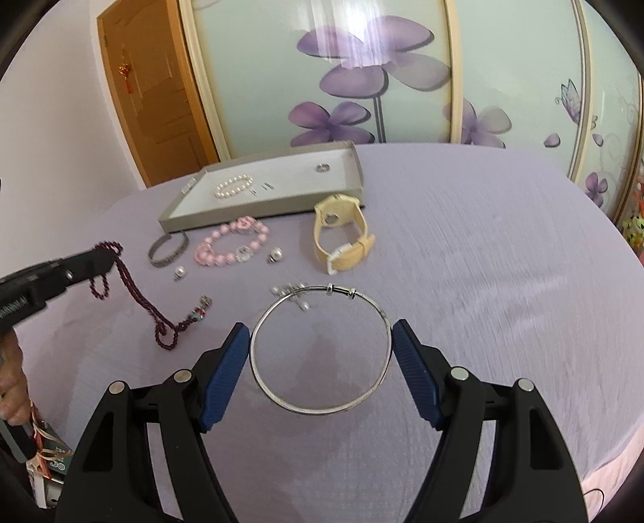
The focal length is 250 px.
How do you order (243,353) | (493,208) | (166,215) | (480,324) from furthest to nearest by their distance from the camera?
(166,215), (493,208), (480,324), (243,353)

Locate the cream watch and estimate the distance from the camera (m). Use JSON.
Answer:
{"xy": [342, 233], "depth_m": 0.275}

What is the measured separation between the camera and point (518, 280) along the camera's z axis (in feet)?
0.623

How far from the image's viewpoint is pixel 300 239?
0.914ft

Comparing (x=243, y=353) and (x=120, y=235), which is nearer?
(x=243, y=353)

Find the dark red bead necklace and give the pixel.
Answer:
(133, 281)

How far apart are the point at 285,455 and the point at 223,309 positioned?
143mm

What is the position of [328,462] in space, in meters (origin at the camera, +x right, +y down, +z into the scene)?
(0.004, 0.125, 0.117)

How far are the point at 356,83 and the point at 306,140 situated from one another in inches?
10.94

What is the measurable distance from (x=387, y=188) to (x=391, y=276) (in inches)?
6.63

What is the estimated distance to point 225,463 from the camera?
0.378ft

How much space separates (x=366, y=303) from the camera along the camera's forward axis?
205 mm

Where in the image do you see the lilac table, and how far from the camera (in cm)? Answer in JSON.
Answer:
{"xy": [483, 249], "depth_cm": 22.6}

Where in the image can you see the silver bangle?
(320, 350)

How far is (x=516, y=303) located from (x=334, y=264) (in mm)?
179

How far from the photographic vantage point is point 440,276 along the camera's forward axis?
0.212m

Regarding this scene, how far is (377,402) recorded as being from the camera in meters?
0.144

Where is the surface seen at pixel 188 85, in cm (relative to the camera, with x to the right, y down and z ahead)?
(-46.3, -61.1, 60.6)

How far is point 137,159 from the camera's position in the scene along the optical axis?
139.7 cm

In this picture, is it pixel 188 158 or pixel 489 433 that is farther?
pixel 188 158

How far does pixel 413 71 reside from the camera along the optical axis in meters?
0.591
